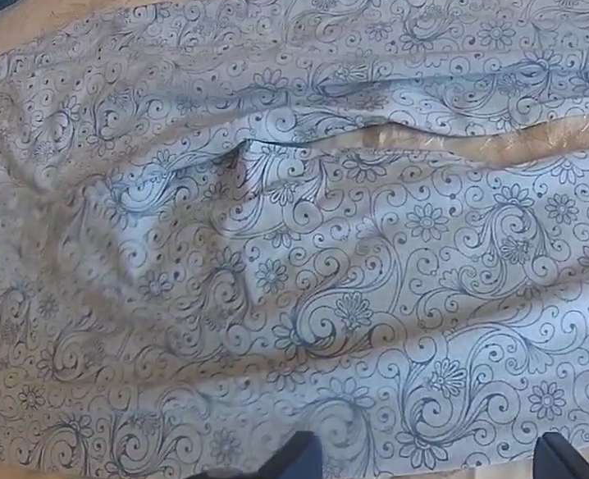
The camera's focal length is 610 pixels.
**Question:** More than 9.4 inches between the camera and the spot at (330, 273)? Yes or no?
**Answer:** Yes.

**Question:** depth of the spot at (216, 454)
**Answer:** 0.284 meters.

